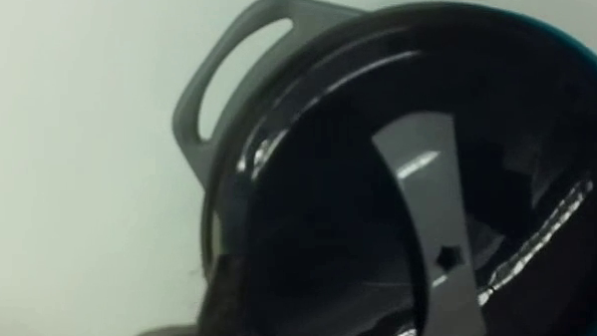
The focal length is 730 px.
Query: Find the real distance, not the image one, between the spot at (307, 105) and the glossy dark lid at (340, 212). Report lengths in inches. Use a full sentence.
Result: The spot at (307, 105) and the glossy dark lid at (340, 212) sit about 1.1 inches from each other.
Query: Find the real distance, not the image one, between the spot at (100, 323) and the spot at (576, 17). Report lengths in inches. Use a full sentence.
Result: The spot at (100, 323) and the spot at (576, 17) sit about 8.2 inches from each other.
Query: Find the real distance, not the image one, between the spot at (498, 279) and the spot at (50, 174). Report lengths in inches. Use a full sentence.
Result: The spot at (498, 279) and the spot at (50, 174) sit about 6.6 inches from each other.
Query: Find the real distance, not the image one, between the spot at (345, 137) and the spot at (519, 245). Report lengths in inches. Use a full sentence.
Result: The spot at (345, 137) and the spot at (519, 245) sit about 2.1 inches from each other.
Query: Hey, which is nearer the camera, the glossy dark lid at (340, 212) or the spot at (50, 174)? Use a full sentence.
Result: Looking at the glossy dark lid at (340, 212) and the spot at (50, 174), what sits nearer the lens is the glossy dark lid at (340, 212).
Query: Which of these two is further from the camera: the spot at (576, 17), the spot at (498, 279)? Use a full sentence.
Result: Out of the spot at (576, 17) and the spot at (498, 279), the one further from the camera is the spot at (576, 17).
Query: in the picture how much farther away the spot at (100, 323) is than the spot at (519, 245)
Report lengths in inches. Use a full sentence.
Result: The front-to-back separation from the spot at (519, 245) back to the spot at (100, 323) is 4.0 inches.
